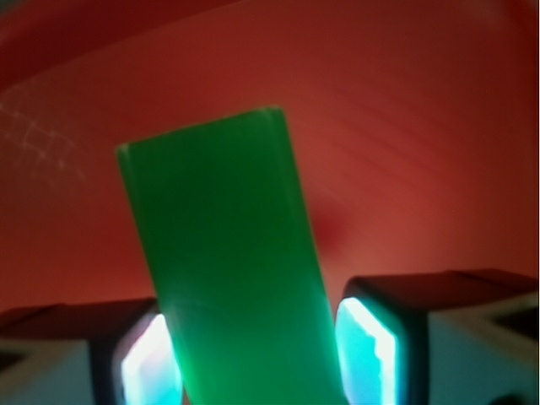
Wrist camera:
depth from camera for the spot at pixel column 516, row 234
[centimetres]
The depth is 10.1 cm.
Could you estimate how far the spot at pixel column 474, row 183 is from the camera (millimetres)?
It's about 98 mm away.
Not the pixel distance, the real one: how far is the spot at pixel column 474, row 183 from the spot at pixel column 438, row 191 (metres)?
Roughly 0.015 m.
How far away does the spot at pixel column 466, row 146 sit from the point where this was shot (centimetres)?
The depth is 9.6 cm.
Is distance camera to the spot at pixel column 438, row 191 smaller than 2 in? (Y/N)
N
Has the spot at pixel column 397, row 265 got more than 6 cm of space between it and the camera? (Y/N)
Y
